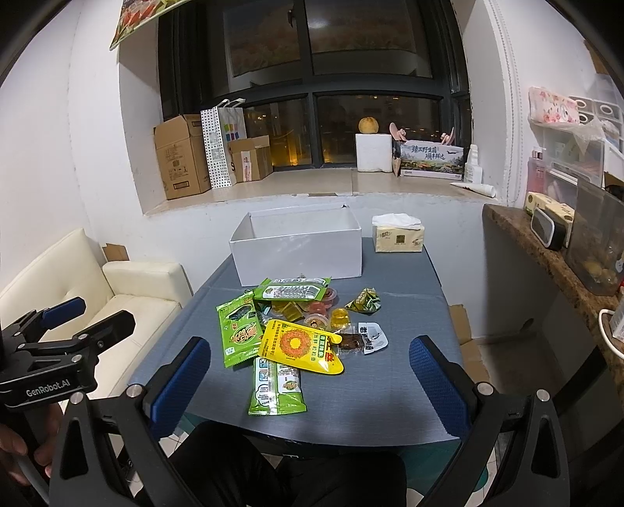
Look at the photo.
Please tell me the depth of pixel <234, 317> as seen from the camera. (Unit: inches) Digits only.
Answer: 15.8
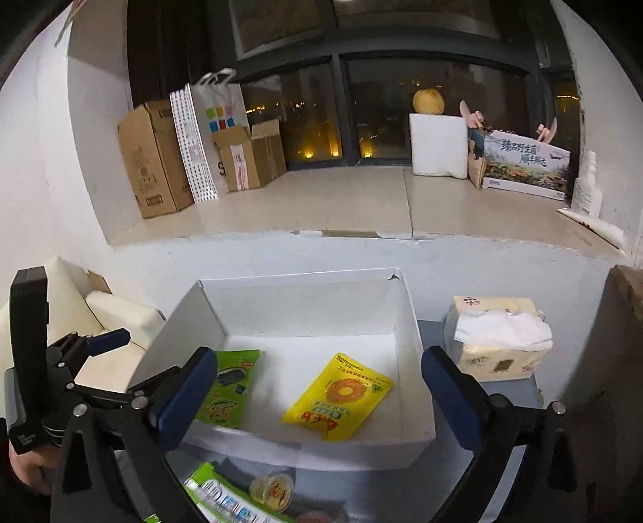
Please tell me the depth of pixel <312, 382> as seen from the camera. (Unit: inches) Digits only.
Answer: 11.7
